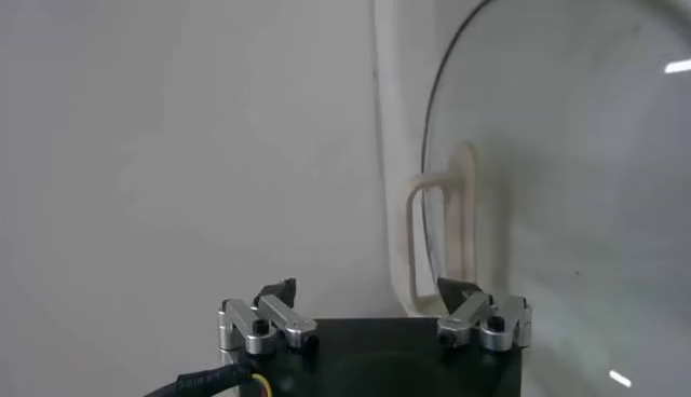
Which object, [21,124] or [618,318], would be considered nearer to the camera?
[618,318]

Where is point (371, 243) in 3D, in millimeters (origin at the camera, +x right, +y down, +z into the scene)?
(44, 65, 599)

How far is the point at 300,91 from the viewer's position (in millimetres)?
524

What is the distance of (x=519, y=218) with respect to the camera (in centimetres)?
21.7

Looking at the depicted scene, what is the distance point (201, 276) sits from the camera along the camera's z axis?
0.574 metres

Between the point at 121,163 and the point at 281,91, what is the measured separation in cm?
25.5

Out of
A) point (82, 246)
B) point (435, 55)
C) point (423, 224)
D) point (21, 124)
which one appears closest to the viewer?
point (435, 55)

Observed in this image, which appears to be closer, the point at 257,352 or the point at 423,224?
the point at 257,352

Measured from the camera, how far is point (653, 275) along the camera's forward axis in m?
0.138

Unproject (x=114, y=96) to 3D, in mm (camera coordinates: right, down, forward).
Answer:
(-321, -150, 491)

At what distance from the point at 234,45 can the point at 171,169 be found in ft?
0.663

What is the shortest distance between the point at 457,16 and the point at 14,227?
2.122ft

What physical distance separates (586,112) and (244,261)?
20.37 inches

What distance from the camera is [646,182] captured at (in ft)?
0.449

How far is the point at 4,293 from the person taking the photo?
1.771 feet

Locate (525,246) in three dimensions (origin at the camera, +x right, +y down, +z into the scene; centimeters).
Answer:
(10.9, 2.5, 21.4)

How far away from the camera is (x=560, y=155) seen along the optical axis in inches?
6.96

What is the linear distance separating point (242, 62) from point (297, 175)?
0.589 ft

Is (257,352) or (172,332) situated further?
(172,332)

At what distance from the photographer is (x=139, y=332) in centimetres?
58.4

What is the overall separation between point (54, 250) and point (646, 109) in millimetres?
691

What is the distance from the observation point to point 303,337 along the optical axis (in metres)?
0.154

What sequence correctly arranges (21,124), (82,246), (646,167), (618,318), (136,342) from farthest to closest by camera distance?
(136,342) → (82,246) → (21,124) → (618,318) → (646,167)
